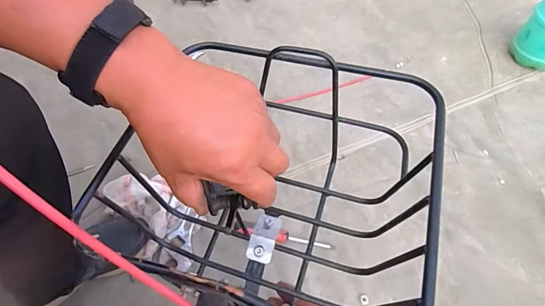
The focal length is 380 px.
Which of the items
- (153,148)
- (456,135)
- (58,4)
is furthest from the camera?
(456,135)

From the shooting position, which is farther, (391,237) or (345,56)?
(345,56)

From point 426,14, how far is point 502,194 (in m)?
0.563

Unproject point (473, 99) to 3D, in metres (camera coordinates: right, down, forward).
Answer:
(0.501, -0.137, 0.998)

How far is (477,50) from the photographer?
1081 mm

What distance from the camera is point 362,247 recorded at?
2.534 feet

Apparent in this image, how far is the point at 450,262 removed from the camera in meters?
0.798

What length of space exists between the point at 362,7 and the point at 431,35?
0.696ft

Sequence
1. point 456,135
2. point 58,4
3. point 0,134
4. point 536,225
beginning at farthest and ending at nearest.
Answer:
point 456,135, point 536,225, point 0,134, point 58,4

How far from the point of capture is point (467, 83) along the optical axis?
1.023 m

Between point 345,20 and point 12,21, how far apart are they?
1.027 m

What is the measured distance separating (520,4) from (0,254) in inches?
56.61

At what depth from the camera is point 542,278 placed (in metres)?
0.784

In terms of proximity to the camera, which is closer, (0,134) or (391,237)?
(0,134)

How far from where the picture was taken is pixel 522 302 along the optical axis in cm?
76.3

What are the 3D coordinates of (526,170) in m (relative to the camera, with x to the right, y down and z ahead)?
(0.562, 0.037, 0.903)

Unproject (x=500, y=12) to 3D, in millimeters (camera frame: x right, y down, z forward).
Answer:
(668, -417, 1165)

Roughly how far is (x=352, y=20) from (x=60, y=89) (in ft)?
2.747

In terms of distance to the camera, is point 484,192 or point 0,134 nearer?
point 0,134

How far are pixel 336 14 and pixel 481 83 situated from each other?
43.4cm

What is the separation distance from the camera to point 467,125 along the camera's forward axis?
947 mm

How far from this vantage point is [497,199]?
866mm

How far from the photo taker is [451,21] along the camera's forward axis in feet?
3.676
